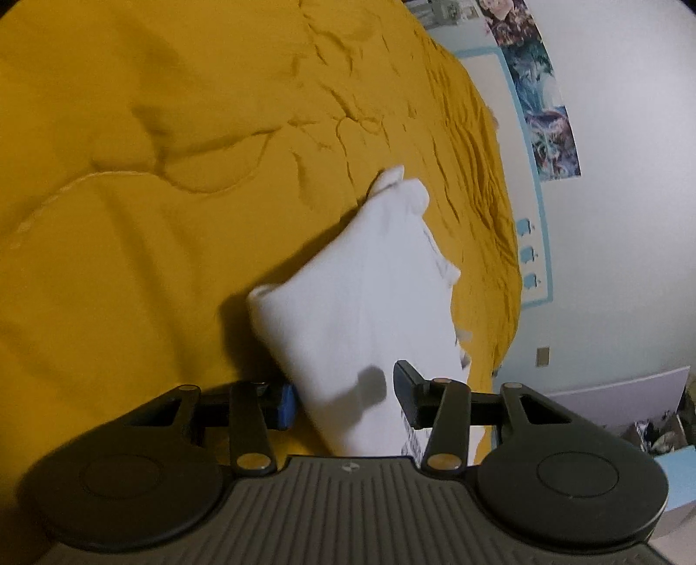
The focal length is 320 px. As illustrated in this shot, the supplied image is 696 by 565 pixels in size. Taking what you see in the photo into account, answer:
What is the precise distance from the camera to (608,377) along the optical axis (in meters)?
1.695

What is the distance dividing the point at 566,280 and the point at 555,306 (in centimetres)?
18.5

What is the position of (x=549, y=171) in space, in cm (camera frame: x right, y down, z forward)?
(115.9, -68.1, 153.0)

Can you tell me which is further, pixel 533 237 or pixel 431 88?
pixel 533 237

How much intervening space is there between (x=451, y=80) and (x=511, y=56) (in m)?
0.735

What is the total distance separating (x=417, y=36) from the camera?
2.911 feet

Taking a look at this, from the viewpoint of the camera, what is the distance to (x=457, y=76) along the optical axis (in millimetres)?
1149

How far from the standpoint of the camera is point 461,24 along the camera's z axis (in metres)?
1.345

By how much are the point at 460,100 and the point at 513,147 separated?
59.6 centimetres

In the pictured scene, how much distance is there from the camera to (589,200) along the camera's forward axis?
147.2cm

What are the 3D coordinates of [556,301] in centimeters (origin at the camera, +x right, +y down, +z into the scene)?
(129.6, 7.3, 173.4)

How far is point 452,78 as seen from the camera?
3.661 ft

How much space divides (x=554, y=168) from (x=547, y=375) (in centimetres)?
136.4

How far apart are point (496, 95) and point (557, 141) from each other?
44.2 centimetres

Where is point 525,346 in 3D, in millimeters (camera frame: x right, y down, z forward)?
(1169, 369, 1905)

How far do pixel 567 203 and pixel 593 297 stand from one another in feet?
2.020

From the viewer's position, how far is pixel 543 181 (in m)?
1.556

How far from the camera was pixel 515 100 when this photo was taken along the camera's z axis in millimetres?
1436

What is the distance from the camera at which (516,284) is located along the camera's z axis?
1585 mm

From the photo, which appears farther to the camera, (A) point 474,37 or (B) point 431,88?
(A) point 474,37
